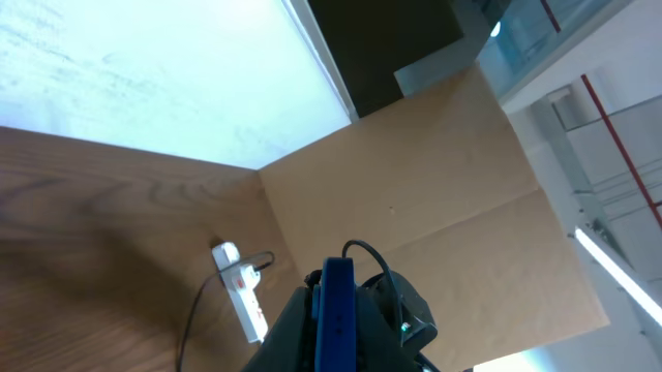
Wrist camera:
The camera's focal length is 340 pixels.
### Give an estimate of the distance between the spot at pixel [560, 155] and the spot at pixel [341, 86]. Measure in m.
About 3.051 m

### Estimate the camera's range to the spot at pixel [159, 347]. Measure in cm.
About 46.4 cm

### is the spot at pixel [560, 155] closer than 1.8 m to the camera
No

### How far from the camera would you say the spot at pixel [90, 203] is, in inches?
About 18.0 in

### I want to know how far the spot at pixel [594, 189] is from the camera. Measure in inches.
About 107.4 in

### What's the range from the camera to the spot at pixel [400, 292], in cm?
About 30.1 cm

